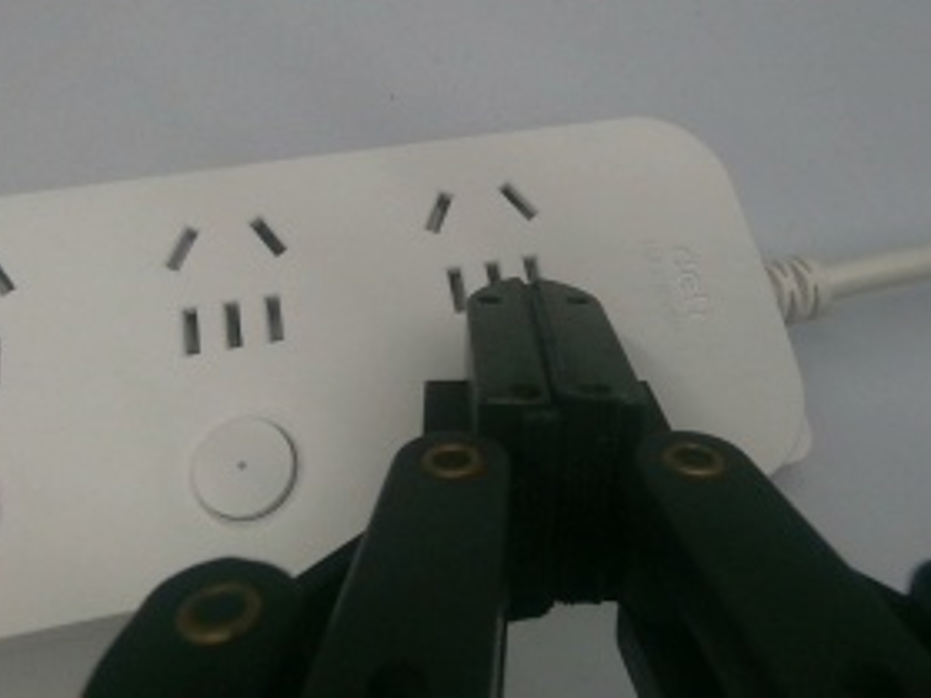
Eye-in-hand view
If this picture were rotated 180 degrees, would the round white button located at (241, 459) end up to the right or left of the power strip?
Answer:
Left
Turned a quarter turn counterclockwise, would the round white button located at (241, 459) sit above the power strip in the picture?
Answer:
Yes
